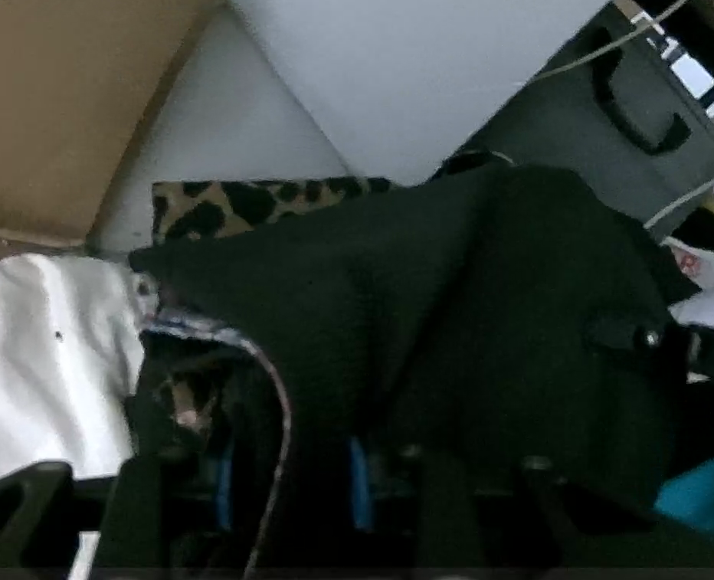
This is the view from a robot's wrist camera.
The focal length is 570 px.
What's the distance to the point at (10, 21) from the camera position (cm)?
17.9 cm.
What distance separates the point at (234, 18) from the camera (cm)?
24.5 cm.
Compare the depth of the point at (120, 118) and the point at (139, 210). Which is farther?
The point at (139, 210).
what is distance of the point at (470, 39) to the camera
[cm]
29.6 cm.
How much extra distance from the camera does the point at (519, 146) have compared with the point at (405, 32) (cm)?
32.6 cm.
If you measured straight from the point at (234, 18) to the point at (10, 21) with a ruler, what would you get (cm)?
10.8 cm.
